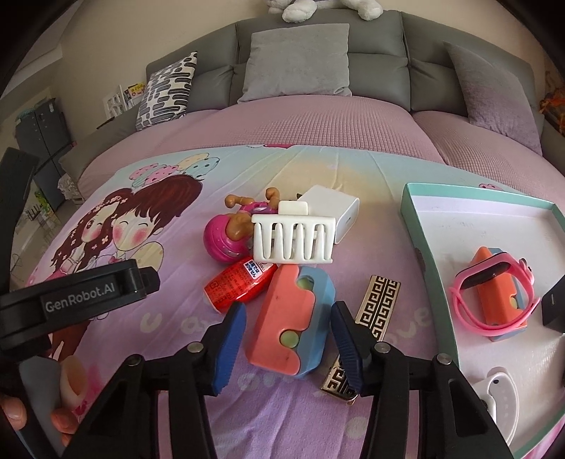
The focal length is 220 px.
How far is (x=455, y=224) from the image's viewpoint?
6.23 inches

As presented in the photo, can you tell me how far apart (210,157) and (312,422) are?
0.360 metres

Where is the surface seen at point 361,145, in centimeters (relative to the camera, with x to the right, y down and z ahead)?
(12.6, -17.4, 32.0)

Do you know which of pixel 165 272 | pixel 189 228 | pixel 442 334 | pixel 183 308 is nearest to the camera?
pixel 442 334

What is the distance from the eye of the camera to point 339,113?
41.0cm

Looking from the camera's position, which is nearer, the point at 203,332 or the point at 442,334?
the point at 442,334

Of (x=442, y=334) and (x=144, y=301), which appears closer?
(x=442, y=334)

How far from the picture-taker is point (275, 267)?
0.148m

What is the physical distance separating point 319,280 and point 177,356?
0.088 metres

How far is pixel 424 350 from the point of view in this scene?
0.104 metres

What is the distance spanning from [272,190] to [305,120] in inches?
12.06

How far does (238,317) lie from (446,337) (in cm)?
11.5

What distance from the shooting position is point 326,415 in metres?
0.092

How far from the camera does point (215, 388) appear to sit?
63mm

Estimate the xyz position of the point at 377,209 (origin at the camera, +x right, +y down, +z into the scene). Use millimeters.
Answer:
(84, -37, 187)

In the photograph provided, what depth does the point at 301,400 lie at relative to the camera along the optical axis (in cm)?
10.0

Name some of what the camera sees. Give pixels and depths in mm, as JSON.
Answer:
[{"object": "pink-and-blue block", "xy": [291, 321], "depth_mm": 115}, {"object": "white clip", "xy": [292, 240], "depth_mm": 130}, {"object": "red tube", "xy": [240, 281], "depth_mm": 141}, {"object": "tray", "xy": [420, 226], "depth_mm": 130}, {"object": "blanket", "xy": [177, 335], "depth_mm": 133}, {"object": "patterned bar", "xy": [373, 317], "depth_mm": 113}]

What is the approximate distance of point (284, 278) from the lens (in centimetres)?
13.1
